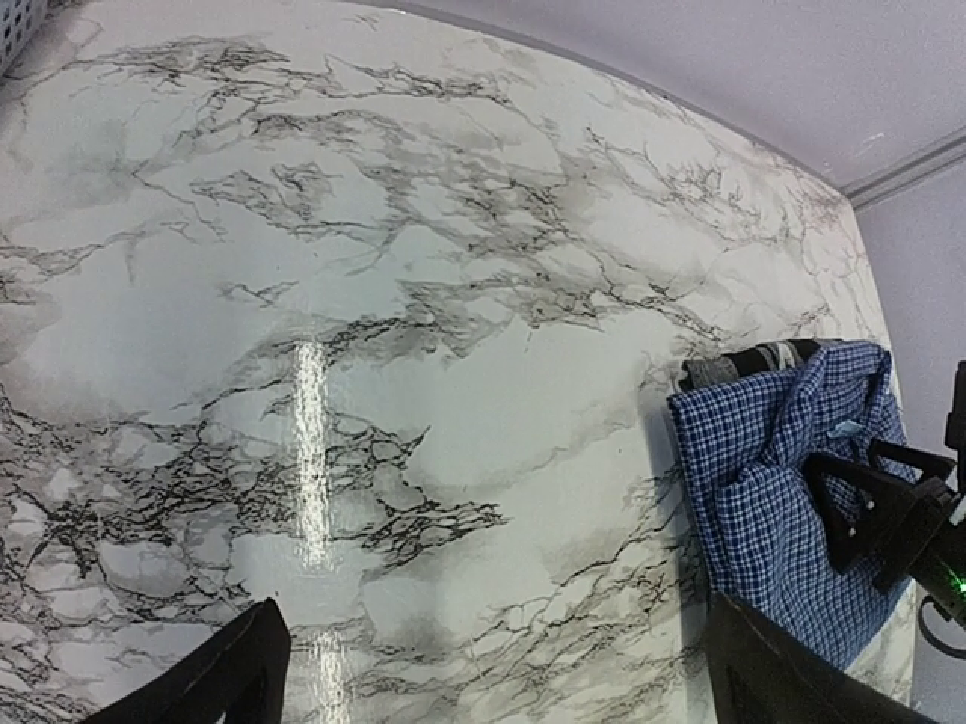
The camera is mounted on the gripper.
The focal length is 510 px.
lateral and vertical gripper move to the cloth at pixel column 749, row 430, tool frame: 14.5 centimetres right / 5.3 centimetres down
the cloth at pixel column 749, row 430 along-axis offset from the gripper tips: 16.4 centimetres
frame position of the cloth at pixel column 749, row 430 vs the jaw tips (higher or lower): higher
